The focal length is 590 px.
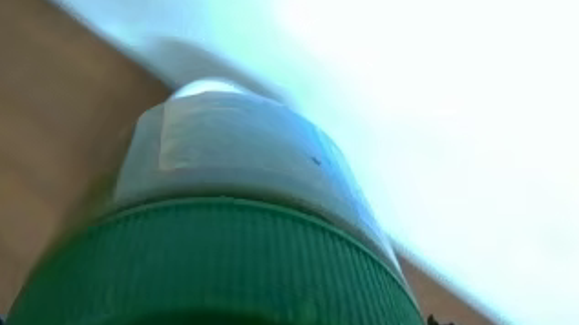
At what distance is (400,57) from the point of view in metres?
0.287

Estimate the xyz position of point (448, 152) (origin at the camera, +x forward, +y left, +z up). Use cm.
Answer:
(32.1, -8.0, 0.5)

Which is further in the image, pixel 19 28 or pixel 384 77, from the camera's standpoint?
pixel 19 28

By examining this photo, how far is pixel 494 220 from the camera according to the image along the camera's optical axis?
0.345 metres

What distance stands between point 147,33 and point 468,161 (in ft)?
0.665

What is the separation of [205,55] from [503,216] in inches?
7.46

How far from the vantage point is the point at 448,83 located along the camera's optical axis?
28.6cm

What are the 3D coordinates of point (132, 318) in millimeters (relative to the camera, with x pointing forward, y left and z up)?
(60, 16, -16)

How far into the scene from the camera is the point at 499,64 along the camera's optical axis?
26.6 centimetres

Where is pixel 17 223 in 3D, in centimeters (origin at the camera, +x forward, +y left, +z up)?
(32.8, 15.9, -3.6)

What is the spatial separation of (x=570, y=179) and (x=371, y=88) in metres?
0.100

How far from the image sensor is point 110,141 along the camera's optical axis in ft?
1.210

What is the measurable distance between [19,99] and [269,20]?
0.170 m

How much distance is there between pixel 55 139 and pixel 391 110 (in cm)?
20.2

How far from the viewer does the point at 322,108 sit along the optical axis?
34.1 cm

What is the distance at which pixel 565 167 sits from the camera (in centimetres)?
29.3

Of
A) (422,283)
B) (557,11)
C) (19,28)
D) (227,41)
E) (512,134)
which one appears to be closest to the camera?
(557,11)

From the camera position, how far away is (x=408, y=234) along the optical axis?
15.50 inches

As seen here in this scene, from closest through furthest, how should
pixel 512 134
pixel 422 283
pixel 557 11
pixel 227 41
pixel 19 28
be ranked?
pixel 557 11 → pixel 512 134 → pixel 227 41 → pixel 19 28 → pixel 422 283

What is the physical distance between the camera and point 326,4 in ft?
0.932

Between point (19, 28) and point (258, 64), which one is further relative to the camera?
point (19, 28)

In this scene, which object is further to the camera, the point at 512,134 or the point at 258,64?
the point at 258,64

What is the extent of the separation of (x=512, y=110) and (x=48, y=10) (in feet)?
0.967
